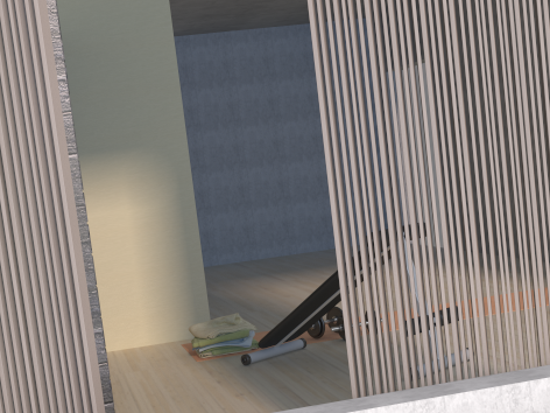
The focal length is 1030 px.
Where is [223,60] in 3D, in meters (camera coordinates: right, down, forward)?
(-0.62, -1.75, 12.58)

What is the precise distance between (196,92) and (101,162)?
5.54m

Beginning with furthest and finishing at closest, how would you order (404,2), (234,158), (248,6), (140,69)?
(234,158)
(248,6)
(140,69)
(404,2)

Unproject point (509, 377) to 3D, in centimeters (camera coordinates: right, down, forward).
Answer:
(88, 64, 382)

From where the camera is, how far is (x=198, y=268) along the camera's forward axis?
724 cm

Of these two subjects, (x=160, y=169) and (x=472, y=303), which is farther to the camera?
(x=160, y=169)

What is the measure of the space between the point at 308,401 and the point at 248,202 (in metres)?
7.84

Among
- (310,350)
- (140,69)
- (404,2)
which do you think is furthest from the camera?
(140,69)

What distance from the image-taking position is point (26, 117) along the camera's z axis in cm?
353

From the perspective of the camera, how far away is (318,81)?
3.76 metres

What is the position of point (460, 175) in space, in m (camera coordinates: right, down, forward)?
(0.69, -0.11, 3.88)

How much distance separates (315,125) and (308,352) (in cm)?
693

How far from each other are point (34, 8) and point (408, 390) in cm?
190

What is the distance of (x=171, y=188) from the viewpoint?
23.6ft

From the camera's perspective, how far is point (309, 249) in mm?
12857

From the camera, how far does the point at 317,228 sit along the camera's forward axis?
42.2 feet

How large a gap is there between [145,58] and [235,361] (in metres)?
2.25

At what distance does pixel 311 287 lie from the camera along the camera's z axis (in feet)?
30.6

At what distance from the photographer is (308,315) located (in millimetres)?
5874

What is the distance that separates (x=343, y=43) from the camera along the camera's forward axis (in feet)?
12.5

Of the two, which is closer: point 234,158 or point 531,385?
point 531,385

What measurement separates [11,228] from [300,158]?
9.38m
